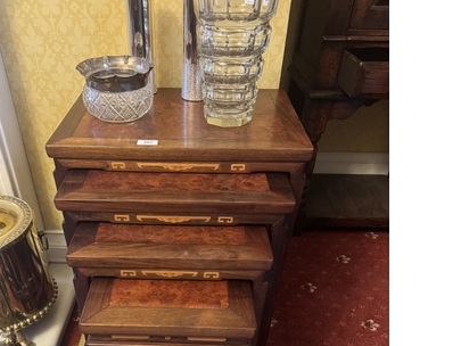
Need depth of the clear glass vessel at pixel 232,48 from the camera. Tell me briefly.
In camera coordinates, the clear glass vessel at pixel 232,48 has a depth of 108.6 centimeters.
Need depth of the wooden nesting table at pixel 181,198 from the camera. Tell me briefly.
In camera coordinates, the wooden nesting table at pixel 181,198 has a depth of 105.1 centimeters.
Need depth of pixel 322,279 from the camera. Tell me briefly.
In camera coordinates, pixel 322,279 has a depth of 180.3 centimeters.
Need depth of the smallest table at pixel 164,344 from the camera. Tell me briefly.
In camera coordinates, the smallest table at pixel 164,344 has a depth of 103.0 centimeters.
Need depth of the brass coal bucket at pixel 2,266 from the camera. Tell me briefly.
In camera coordinates, the brass coal bucket at pixel 2,266 has a depth of 133.7 centimeters.
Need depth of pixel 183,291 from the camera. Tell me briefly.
In camera coordinates, pixel 183,291 has a depth of 106.2 centimeters.
